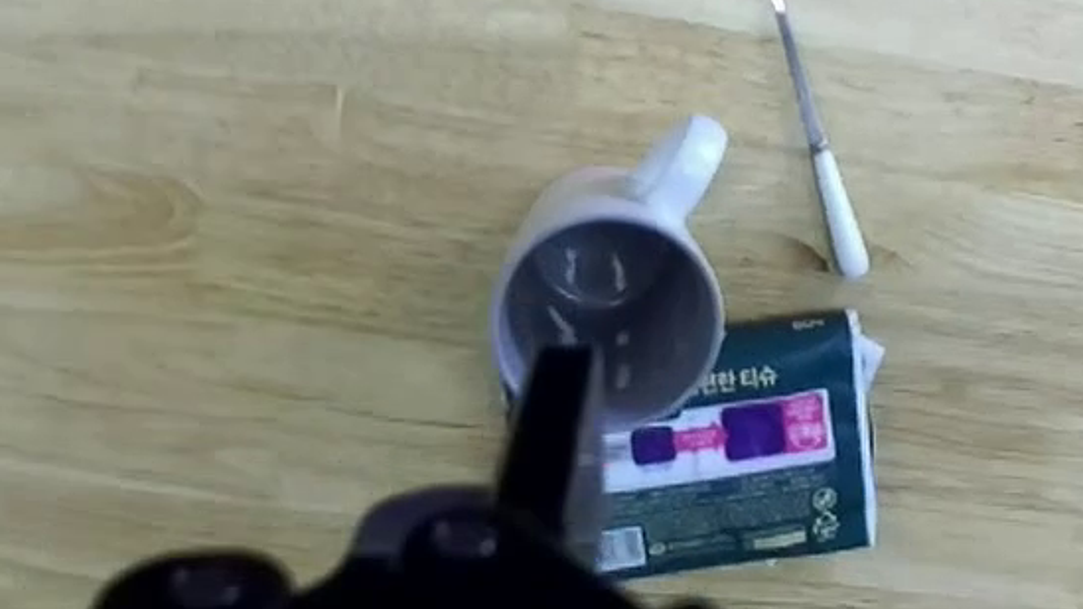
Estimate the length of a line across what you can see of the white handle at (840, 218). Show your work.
Physical size ≈ 6.0 cm
Endpoints: (823, 148), (855, 276)
Size in the image = √((855 - 823)² + (276 - 148)²) = 132 px
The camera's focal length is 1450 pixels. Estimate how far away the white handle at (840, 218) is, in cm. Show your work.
Depth = focal length × physical size / size in the image = 1450 × 6.0 / 132 = 65.9 cm
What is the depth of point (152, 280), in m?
0.632
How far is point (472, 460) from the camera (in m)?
0.666
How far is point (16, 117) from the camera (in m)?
0.610
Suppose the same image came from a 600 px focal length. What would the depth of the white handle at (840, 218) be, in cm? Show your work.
Depth = focal length × physical size / size in the image = 600 × 6.0 / 132 = 27.3 cm
